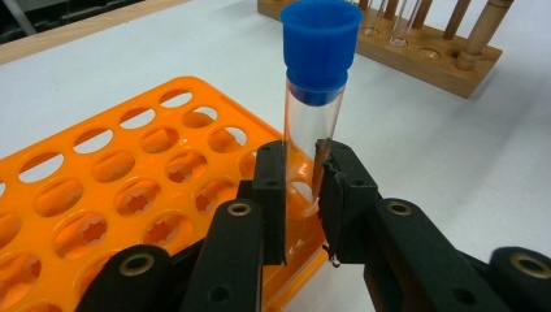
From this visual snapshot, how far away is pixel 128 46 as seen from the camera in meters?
0.28

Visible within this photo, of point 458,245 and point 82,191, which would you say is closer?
point 82,191

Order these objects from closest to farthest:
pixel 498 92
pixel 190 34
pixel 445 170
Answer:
pixel 445 170, pixel 498 92, pixel 190 34

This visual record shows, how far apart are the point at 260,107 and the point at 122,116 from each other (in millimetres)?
103

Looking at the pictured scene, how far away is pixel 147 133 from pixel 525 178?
0.22m

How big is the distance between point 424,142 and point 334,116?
0.16 metres

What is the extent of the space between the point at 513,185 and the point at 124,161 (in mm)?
220

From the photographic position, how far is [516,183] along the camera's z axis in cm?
17.3

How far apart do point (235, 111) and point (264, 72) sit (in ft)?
0.40

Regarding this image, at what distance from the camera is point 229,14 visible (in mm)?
326

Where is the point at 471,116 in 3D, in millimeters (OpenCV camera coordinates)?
(148, -31, 213)

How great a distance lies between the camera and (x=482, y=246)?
0.15m

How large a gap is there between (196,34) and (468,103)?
0.863 feet

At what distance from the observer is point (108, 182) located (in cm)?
11.6

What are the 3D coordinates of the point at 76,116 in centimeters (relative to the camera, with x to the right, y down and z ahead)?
(-15.4, -3.1, 21.5)

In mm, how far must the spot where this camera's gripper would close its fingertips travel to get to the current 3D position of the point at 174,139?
64

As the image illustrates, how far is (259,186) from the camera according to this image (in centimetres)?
7.3

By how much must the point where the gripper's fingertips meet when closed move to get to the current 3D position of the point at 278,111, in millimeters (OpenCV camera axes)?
(-7, -42, 104)

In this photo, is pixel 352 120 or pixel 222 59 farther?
pixel 222 59

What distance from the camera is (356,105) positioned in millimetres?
221

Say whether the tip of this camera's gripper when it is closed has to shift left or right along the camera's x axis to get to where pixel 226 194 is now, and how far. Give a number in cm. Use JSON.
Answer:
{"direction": "left", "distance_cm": 3.0}

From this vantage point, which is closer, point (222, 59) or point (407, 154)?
point (407, 154)

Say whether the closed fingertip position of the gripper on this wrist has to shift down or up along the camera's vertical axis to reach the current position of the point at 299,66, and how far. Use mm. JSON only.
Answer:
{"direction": "up", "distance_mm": 24}

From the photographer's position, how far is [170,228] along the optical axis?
108 mm

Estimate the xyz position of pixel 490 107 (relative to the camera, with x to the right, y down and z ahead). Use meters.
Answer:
(0.168, -0.039, 0.219)

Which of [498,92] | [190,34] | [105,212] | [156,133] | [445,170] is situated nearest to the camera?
[105,212]

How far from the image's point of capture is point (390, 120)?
210 millimetres
